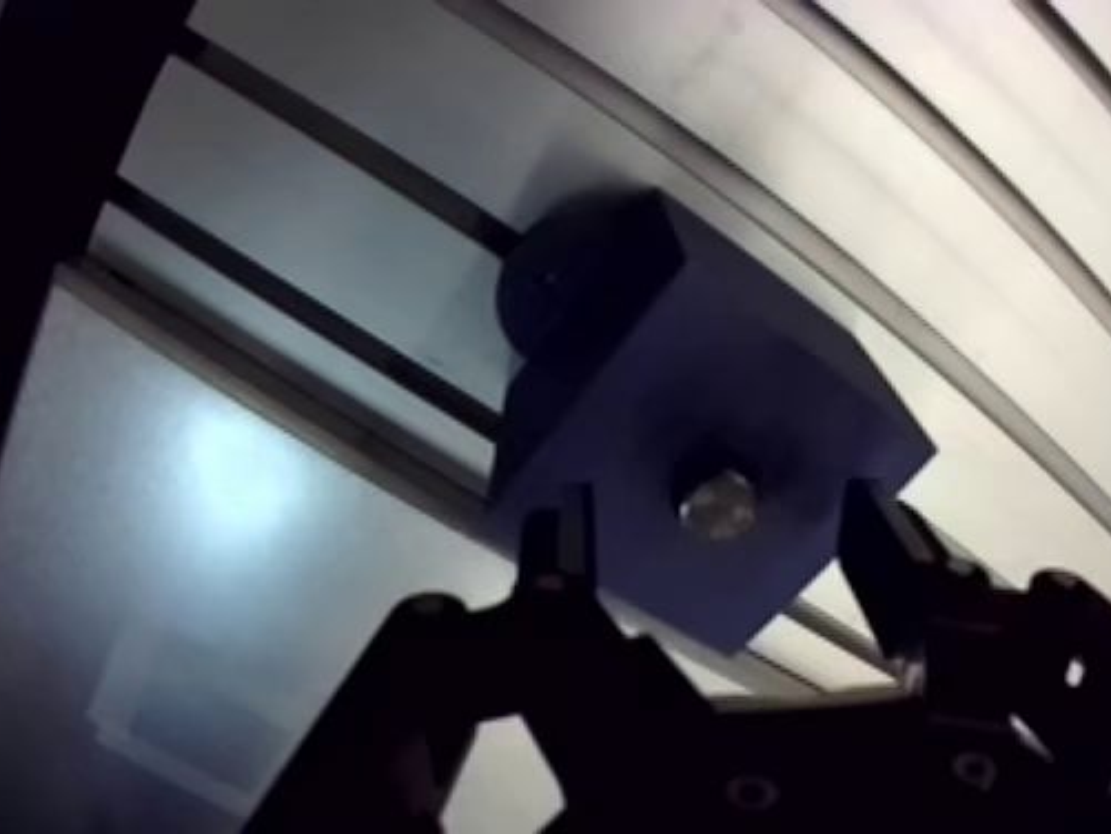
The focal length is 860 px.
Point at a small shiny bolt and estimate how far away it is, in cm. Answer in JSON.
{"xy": [715, 511], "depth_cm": 18.0}
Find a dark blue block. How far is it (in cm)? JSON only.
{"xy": [692, 375], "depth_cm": 17.3}
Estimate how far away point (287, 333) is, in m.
0.244
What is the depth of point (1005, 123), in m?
0.210
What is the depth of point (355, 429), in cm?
25.8
